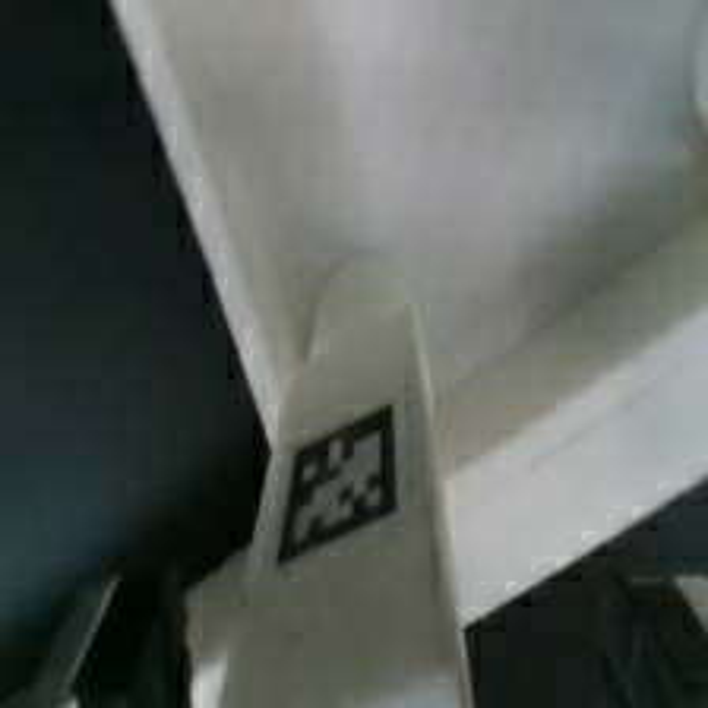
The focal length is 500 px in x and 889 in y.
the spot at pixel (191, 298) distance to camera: 151 millimeters.
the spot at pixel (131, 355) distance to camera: 155 millimeters.
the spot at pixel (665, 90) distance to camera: 140 millimeters.
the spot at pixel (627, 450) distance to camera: 130 millimeters.
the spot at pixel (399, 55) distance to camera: 137 millimeters.
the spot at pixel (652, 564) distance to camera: 175 millimeters.
